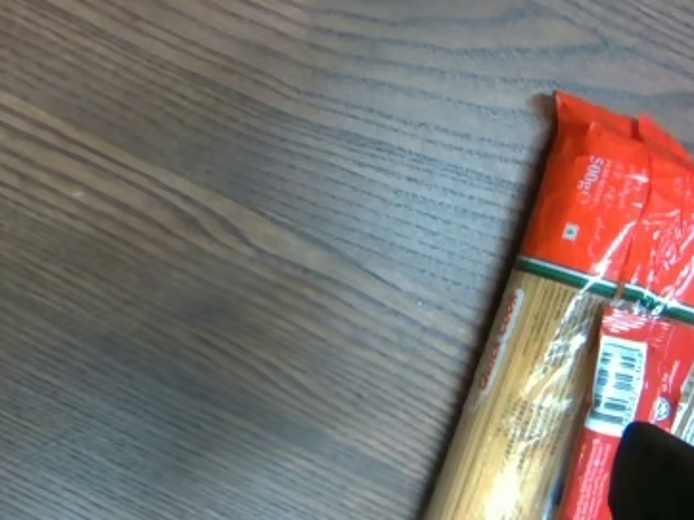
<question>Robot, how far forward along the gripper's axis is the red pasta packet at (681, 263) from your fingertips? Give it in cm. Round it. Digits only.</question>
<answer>12</answer>
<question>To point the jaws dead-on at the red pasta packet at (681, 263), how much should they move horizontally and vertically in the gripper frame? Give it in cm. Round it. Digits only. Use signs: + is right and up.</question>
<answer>(+14, -3)</answer>
